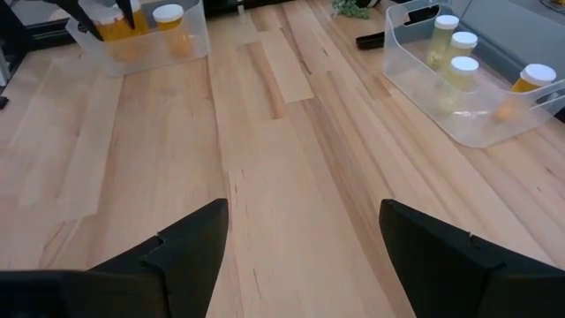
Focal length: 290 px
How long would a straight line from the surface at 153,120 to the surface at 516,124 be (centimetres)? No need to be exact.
Around 43 cm
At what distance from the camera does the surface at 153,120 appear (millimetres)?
Around 383 mm
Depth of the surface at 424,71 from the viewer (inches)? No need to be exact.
Around 13 in
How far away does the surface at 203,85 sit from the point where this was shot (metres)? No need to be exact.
Around 0.42 m
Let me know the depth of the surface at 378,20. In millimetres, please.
Around 505 mm
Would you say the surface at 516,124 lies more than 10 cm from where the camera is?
Yes
